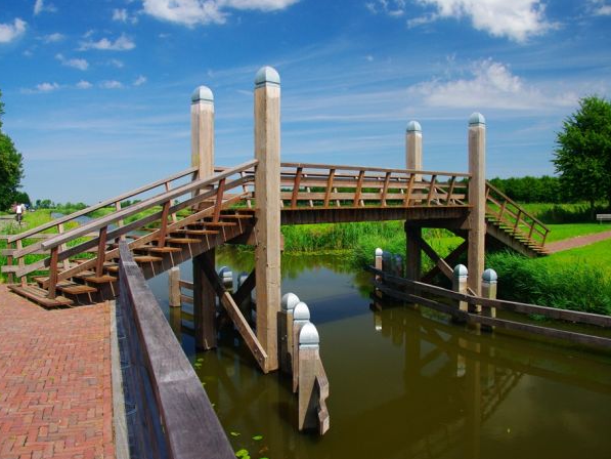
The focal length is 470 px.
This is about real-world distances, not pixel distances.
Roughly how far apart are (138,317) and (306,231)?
1004 inches

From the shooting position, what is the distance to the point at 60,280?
744 cm

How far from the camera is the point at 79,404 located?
12.3 feet

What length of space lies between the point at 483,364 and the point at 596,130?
31.0 meters

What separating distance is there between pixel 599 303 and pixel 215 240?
32.3ft

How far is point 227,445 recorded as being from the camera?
112cm

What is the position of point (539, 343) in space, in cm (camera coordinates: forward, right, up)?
(1108, 550, -268)

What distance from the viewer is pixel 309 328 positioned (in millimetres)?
6570

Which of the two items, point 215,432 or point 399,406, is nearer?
point 215,432

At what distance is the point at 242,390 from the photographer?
8.51m

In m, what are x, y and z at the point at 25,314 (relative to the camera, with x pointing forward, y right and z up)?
(6.83, -4.06, -1.22)

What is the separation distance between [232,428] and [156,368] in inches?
246

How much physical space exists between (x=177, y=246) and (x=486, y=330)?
8236 millimetres

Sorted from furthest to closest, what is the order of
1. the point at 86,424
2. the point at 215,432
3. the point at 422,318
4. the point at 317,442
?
1. the point at 422,318
2. the point at 317,442
3. the point at 86,424
4. the point at 215,432

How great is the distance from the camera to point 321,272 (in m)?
21.7

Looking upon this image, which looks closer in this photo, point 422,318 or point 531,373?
point 531,373

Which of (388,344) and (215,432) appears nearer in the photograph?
(215,432)

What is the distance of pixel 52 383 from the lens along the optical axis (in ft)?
13.7

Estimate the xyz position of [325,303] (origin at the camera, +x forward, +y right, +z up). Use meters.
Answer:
(15.59, 0.68, -2.45)

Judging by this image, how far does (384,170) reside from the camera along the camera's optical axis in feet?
35.0

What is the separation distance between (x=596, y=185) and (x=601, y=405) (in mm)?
28147

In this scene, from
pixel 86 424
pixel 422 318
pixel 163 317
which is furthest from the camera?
pixel 422 318

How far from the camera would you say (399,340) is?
11901 millimetres
